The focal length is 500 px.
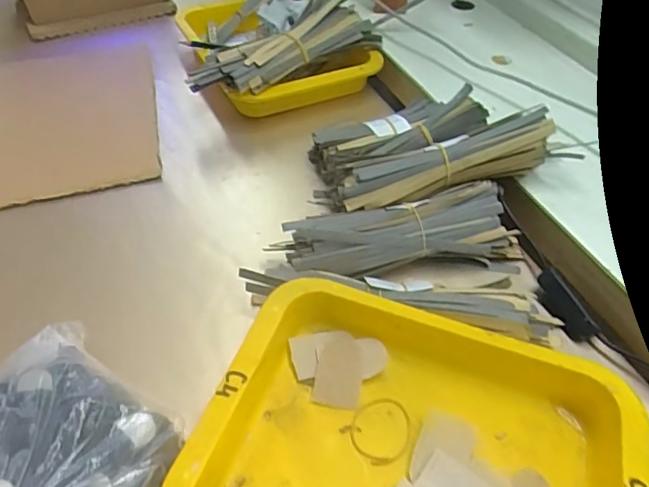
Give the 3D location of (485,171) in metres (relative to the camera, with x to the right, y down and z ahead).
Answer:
(0.142, -0.064, 0.447)

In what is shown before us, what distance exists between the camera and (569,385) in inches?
13.45

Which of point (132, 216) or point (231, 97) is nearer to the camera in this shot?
point (132, 216)

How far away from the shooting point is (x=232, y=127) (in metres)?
0.576

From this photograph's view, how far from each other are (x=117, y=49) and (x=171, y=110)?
0.172 m

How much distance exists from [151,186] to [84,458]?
285 mm

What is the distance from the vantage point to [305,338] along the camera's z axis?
378 millimetres

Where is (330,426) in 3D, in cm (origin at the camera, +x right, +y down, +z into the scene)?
(0.4, 12.4, 34.2)

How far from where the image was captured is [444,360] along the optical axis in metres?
0.369

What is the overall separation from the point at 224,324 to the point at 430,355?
0.159 m

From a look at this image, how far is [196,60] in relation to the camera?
2.076ft

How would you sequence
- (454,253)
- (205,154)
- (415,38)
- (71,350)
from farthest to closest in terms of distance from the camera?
(415,38)
(205,154)
(454,253)
(71,350)

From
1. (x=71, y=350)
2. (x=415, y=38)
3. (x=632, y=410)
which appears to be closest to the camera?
(x=632, y=410)

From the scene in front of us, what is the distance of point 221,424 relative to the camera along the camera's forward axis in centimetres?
30.8

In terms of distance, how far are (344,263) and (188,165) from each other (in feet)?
0.760

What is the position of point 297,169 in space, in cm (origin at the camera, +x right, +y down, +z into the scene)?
(-2.8, -7.7, 52.5)

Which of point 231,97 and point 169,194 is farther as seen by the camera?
point 231,97

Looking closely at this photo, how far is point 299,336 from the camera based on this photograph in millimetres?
379

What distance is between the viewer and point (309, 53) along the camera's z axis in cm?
56.0

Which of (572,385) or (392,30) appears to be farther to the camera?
(392,30)

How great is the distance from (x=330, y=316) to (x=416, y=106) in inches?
10.55

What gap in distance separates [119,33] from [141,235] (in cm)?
38.1

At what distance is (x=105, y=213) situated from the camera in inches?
19.19
